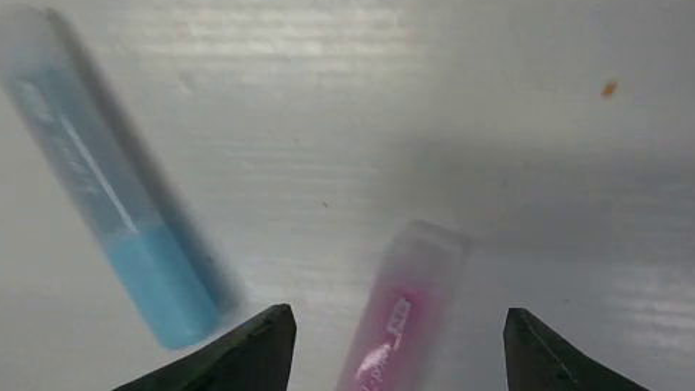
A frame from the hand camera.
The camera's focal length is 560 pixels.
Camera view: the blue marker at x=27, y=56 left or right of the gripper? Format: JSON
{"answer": "left"}
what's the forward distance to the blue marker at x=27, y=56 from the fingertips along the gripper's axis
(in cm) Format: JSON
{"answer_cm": 8.0}
